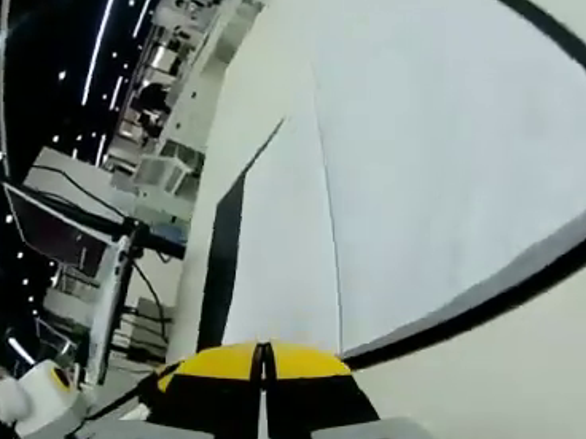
Find the distance between point x=429, y=85 and the camera.
1. 19.5 centimeters
2. 34.0 centimeters
-> 1. 19.5 centimeters
What distance separates point x=77, y=233 from point x=429, y=85?
1. 122.1 centimeters
2. 57.5 centimeters
-> 2. 57.5 centimeters
Please compare point x=242, y=350 and point x=419, y=93 and say which is nearer to the camera.
1. point x=242, y=350
2. point x=419, y=93
-> 1. point x=242, y=350
distance from camera to point x=465, y=34?
1. 2.2 centimeters
2. 4.4 centimeters
3. 8.6 centimeters
4. 17.1 centimeters
-> 4. 17.1 centimeters
